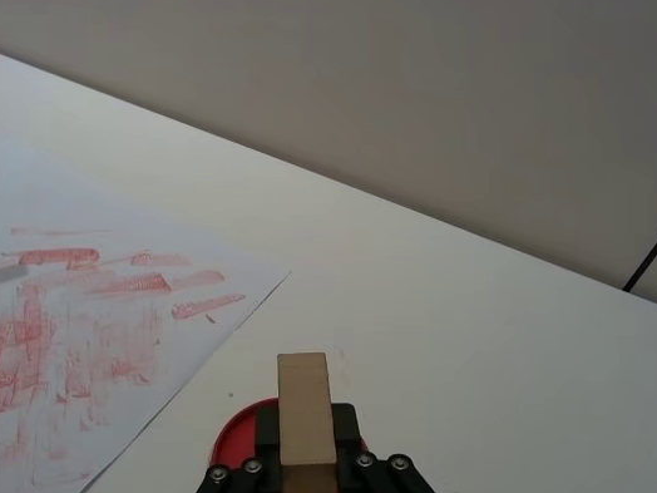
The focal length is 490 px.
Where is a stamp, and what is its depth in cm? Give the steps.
Location: (305, 423)
Edge pixels: (279, 431), (334, 429)
Size in the image = sqrt((334 - 279)**2 + (431 - 429)**2) = 55 px
Actual size ~ 1.7 cm
Depth = focal length * actual size / size in the image = 490 * 1.7 / 55 = 15.1 cm
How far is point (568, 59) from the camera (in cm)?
31.0
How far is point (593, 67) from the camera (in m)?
0.31
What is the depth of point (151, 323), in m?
0.25
